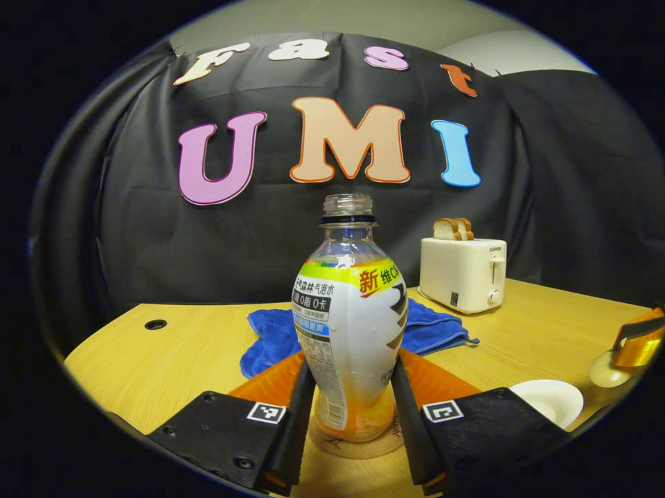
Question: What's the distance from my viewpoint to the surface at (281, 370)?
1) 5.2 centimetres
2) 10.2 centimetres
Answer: 2) 10.2 centimetres

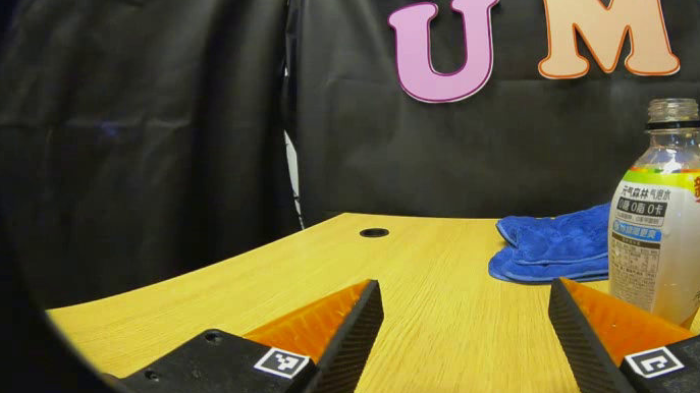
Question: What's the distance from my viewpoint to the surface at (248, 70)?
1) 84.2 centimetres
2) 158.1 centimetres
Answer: 1) 84.2 centimetres

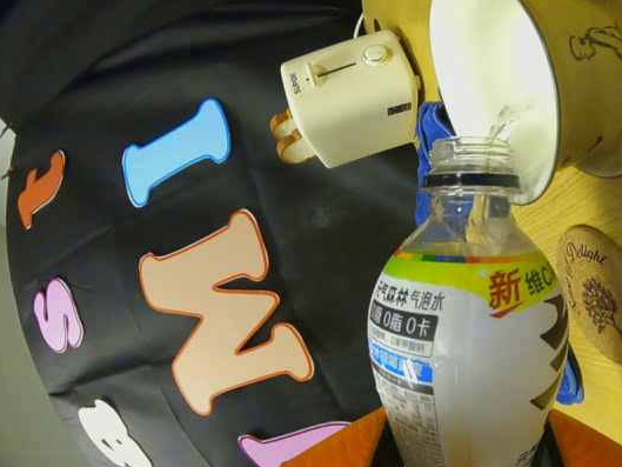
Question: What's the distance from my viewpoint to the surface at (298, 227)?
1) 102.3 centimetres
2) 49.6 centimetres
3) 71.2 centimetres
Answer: 3) 71.2 centimetres

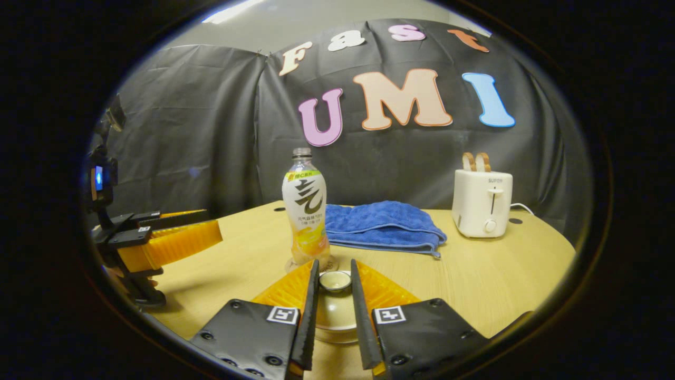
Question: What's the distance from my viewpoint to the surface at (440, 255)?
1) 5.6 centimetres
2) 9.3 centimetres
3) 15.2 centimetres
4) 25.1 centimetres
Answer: 4) 25.1 centimetres

